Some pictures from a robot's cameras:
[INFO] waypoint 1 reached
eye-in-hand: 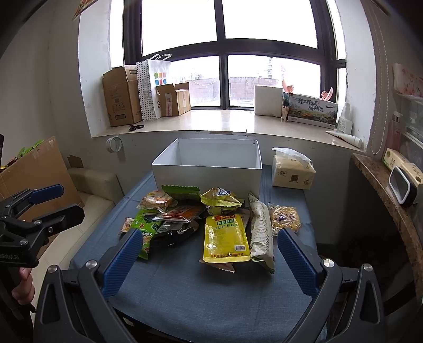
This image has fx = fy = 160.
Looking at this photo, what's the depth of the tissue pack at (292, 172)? 45.5cm
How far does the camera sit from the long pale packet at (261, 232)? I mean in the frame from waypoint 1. 28.8cm
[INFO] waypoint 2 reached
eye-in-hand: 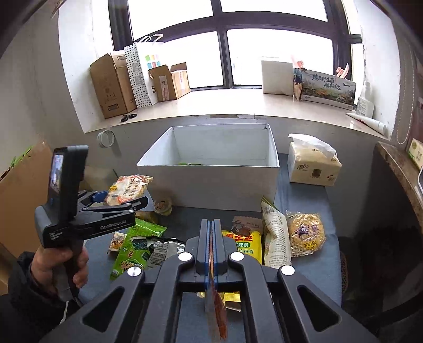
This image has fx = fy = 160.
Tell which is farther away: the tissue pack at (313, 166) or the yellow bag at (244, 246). The tissue pack
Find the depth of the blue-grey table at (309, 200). 33.8cm
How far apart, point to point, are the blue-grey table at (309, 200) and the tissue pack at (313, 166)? 8.5cm
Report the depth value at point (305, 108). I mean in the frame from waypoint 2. 49.8cm
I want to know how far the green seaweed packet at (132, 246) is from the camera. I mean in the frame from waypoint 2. 27.8cm
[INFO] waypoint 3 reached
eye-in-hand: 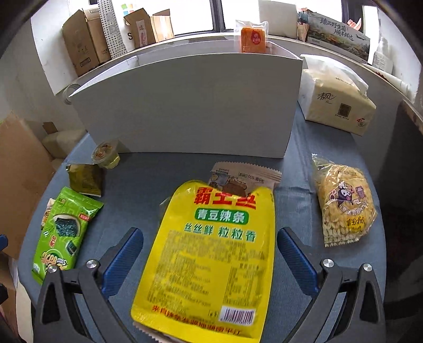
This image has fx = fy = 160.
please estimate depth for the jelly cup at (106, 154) 18.8cm
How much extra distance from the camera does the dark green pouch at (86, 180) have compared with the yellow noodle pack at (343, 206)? 5.7cm
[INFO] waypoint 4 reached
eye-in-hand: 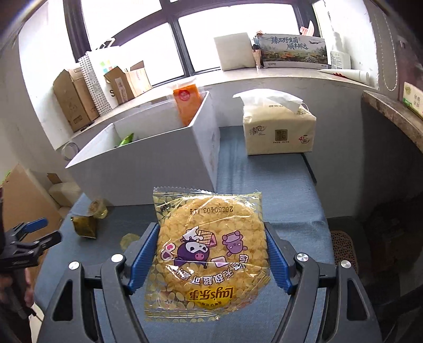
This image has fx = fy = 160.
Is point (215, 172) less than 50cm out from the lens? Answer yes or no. Yes
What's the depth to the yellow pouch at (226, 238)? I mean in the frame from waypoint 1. 30.9cm
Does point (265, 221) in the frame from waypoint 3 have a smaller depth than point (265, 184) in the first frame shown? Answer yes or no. Yes
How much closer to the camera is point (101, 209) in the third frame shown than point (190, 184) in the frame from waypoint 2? 15.8cm
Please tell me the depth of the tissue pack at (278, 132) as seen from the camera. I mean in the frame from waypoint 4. 25.9cm
